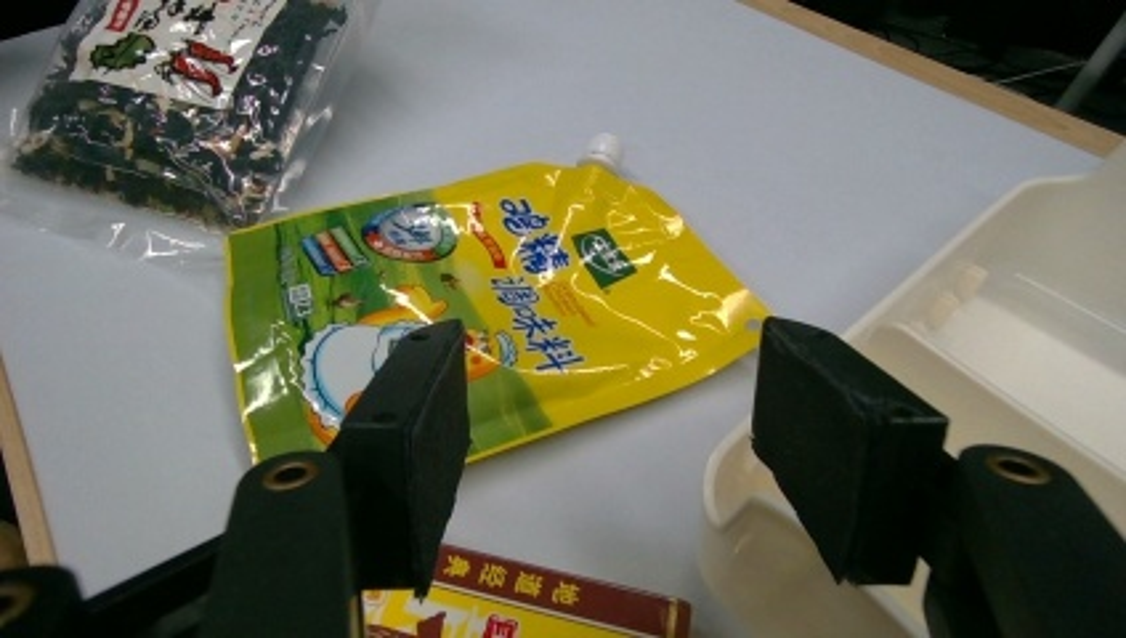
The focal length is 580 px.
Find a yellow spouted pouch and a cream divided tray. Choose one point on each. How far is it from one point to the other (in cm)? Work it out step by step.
Yellow spouted pouch: pixel (545, 251), depth ≈ 26.8 cm
Cream divided tray: pixel (994, 333), depth ≈ 24.6 cm
Difference in the image plane ≈ 19.7 cm
Depth difference = 26.8 − 24.6 = 2.2 cm
Distance = √(difference in the image plane² + depth difference²) = √(19.7² + 2.2²) = 19.8 cm
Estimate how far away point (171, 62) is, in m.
0.305
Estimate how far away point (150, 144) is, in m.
0.298
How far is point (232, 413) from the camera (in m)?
0.227
